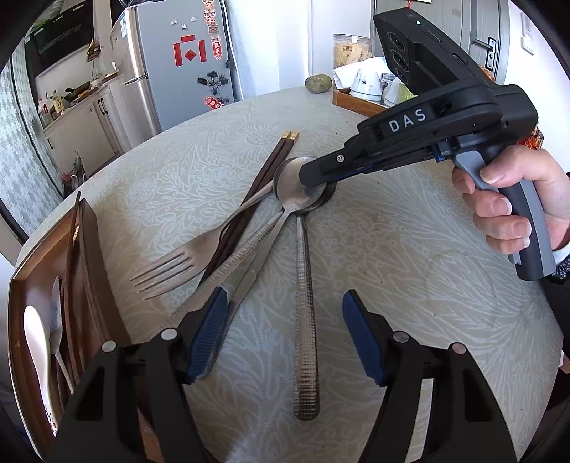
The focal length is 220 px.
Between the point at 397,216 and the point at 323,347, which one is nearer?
the point at 323,347

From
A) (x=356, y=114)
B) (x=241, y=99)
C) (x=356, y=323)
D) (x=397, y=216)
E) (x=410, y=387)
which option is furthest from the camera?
(x=241, y=99)

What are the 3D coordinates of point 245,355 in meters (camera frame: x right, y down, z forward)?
(-0.020, 0.065, 0.105)

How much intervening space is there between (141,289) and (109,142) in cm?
206.6

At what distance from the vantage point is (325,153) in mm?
226

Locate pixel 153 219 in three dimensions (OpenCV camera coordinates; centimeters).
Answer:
(-11.9, -1.5, 17.5)

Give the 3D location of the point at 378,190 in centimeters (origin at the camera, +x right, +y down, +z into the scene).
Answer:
(8.7, -4.1, 18.4)

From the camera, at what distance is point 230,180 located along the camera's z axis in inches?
7.93

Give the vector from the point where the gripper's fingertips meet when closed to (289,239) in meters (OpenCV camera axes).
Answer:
(0.004, -0.032, 0.023)

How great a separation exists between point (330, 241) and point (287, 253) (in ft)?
0.10

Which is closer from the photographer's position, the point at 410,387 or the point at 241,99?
the point at 410,387

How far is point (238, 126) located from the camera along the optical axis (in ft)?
0.95

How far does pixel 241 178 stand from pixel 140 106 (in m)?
0.75

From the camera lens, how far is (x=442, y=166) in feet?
0.70

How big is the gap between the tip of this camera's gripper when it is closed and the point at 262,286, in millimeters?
13

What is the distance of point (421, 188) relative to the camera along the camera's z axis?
186 mm

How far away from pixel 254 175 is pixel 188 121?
24.5cm

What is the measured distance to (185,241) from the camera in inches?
6.18

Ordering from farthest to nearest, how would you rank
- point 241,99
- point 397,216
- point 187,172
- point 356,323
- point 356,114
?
1. point 241,99
2. point 356,114
3. point 187,172
4. point 397,216
5. point 356,323

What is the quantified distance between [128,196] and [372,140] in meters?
0.25

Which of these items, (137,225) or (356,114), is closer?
(137,225)

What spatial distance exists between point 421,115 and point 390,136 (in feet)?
0.07

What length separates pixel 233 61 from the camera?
0.69 m

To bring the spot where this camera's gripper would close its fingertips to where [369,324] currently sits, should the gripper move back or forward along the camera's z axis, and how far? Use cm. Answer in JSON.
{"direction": "back", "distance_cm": 4.8}

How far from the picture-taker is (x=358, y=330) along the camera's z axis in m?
0.09

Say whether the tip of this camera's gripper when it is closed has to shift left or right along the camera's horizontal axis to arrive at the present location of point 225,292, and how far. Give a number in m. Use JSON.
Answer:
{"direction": "left", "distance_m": 0.031}

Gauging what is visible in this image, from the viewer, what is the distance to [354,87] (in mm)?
320
